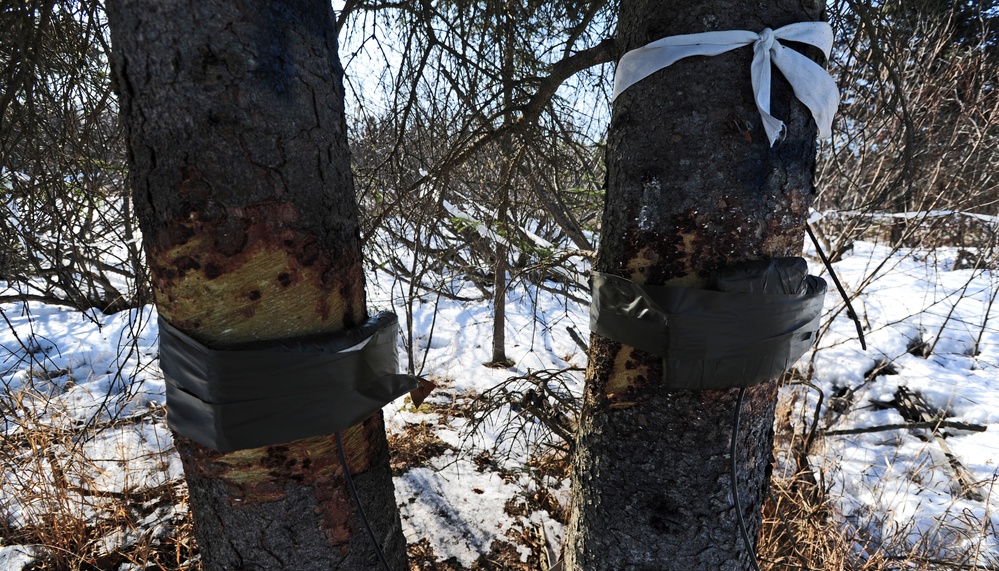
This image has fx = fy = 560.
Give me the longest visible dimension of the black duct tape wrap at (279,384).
About 0.28m, I think.
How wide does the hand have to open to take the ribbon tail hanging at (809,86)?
Maybe 0.05m.
